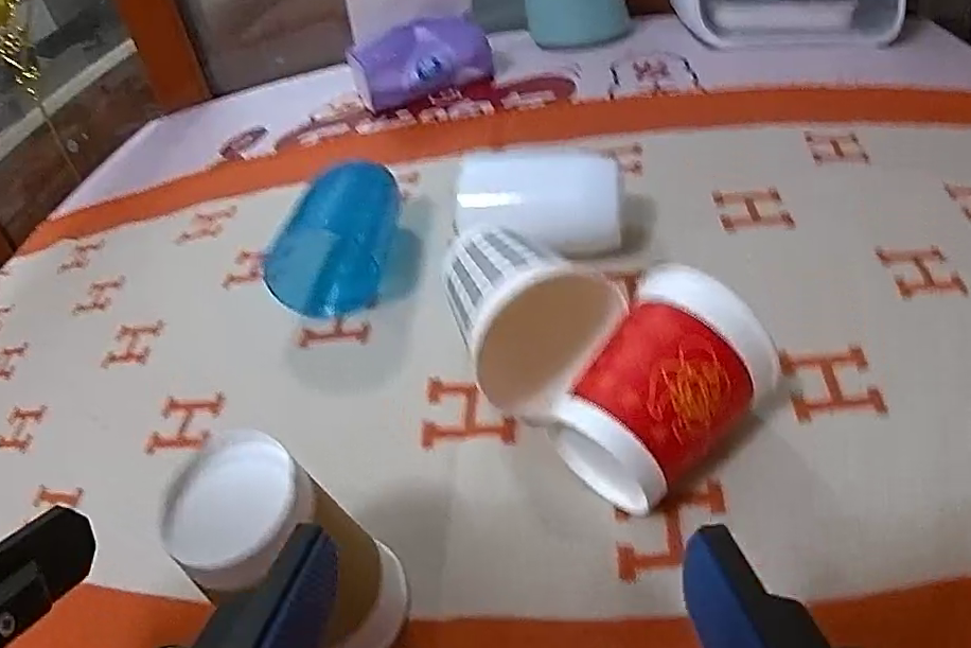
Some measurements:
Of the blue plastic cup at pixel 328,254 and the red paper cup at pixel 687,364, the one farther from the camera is the blue plastic cup.
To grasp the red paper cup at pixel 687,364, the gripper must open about 57 mm.
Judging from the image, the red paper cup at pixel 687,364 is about 95 mm long.
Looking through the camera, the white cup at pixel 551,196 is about 344 mm away.
